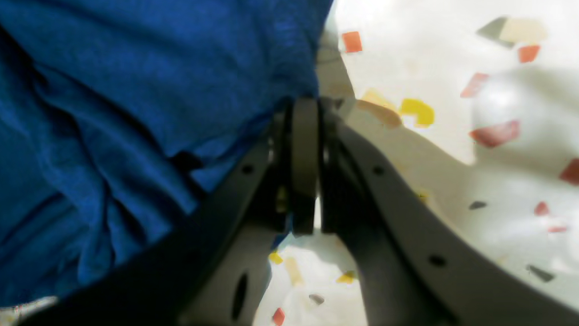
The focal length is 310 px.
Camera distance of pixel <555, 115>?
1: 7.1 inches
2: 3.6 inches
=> 2
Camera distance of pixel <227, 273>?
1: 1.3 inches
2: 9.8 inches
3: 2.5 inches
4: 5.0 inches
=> 3
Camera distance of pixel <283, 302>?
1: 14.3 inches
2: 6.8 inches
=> 2
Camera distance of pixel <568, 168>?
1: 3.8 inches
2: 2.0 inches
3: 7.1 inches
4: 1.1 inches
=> 1
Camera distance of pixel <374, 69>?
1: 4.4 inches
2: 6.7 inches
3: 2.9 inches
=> 1
